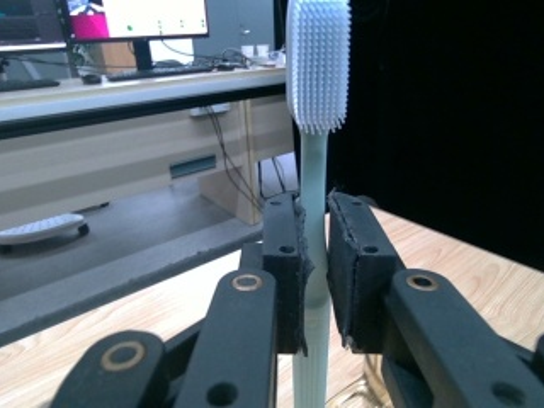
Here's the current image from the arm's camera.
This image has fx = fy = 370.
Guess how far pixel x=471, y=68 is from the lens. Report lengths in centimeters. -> Approx. 98.1 centimeters.
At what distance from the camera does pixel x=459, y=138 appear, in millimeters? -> Approx. 1065 millimeters.
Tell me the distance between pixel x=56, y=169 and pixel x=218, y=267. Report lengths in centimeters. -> Approx. 106.9 centimeters.
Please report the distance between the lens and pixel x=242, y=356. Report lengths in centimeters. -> Approx. 5.4 centimeters.
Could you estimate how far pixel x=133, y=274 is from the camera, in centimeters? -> Approx. 150.9 centimeters.
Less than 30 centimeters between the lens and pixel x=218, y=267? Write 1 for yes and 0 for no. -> 0
